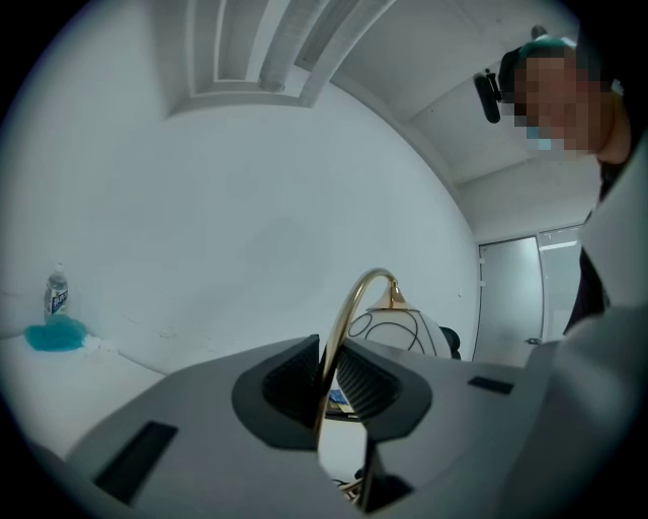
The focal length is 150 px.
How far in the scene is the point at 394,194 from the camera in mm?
785

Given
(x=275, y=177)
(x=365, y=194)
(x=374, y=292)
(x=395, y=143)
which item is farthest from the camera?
(x=395, y=143)

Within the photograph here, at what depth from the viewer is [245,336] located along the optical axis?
0.399 meters

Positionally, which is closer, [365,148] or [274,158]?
[274,158]

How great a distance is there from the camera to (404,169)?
35.00 inches

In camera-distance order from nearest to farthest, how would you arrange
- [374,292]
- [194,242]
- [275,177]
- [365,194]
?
1. [194,242]
2. [275,177]
3. [374,292]
4. [365,194]

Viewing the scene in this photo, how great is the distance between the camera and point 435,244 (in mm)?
971

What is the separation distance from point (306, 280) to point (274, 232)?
0.614 ft

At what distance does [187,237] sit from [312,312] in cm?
45.4

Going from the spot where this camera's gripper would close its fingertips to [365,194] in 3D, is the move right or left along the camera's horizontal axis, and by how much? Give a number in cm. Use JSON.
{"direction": "right", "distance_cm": 18.1}

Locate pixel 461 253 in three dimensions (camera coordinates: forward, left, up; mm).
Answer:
(1274, -1412, 56)

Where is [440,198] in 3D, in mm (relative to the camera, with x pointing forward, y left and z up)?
(1153, -1068, 564)

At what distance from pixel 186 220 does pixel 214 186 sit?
136 mm

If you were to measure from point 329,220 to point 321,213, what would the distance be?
4.1 centimetres

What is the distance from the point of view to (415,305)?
2.557ft

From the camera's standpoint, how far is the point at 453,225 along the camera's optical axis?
48.33 inches

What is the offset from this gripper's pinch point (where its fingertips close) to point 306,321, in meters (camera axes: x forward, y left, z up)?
(0.380, 0.070, -0.157)

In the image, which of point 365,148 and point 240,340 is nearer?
point 240,340

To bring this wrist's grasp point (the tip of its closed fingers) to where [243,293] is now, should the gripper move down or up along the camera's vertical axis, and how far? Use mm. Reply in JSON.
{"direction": "down", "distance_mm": 47}

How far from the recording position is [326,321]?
523mm

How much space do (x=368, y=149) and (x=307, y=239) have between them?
665mm

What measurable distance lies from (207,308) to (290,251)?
0.996 ft

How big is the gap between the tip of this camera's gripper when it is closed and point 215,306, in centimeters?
42.1

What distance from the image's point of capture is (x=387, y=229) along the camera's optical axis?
0.719m

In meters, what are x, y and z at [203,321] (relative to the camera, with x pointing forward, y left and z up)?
(0.348, 0.345, -0.177)

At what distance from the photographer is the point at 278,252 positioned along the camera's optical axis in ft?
1.549

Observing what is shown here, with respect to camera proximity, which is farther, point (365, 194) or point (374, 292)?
point (365, 194)
